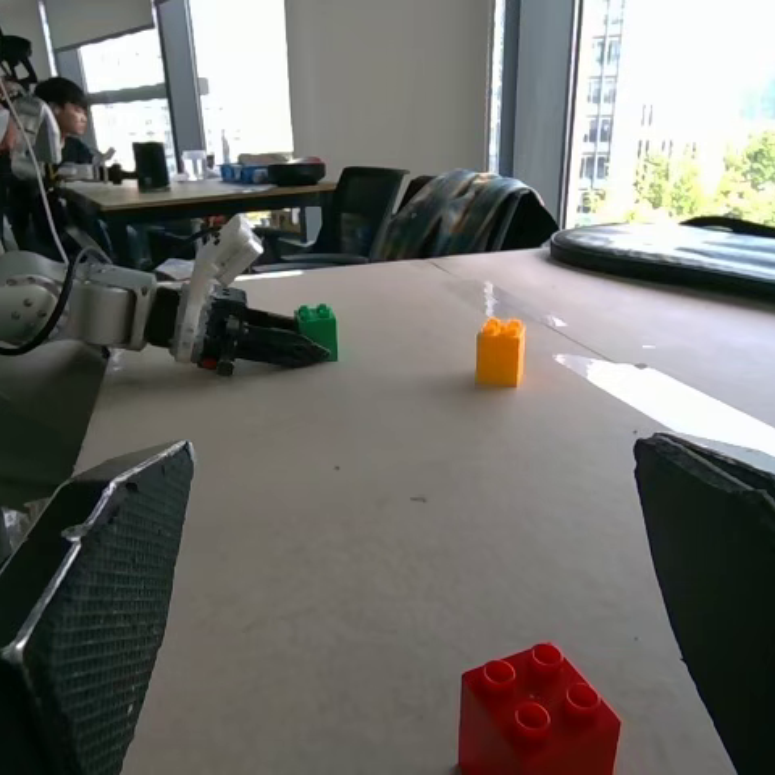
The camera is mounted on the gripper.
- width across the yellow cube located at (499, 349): 3 cm
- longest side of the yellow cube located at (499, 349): 5 cm
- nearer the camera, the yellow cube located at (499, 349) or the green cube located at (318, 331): The yellow cube
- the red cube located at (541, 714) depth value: 16 cm
